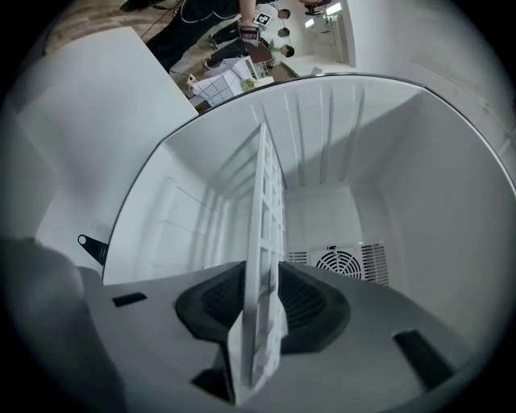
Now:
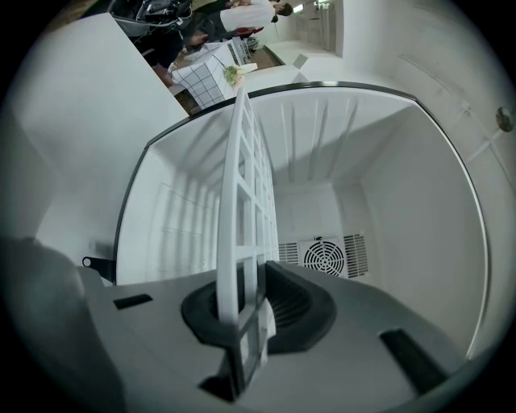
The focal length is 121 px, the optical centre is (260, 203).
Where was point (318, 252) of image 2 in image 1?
[331, 263]
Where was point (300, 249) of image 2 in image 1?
[310, 259]
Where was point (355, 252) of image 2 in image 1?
[374, 264]
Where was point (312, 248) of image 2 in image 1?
[324, 259]
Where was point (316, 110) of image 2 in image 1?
[321, 101]
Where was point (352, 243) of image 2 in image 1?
[371, 254]
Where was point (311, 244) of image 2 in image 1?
[323, 254]
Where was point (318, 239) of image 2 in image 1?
[332, 249]
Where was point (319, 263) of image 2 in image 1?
hidden
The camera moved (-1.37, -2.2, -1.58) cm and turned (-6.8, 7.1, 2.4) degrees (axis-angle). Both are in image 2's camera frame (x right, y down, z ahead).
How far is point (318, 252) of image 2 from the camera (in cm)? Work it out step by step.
Same point in image 1: (331, 263)
Lens distortion: too large to triangulate
Depth by eye ≈ 22.7 cm
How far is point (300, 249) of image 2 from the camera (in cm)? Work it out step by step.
Same point in image 1: (310, 259)
Lens distortion: too large to triangulate
Depth by eye ≈ 23.9 cm
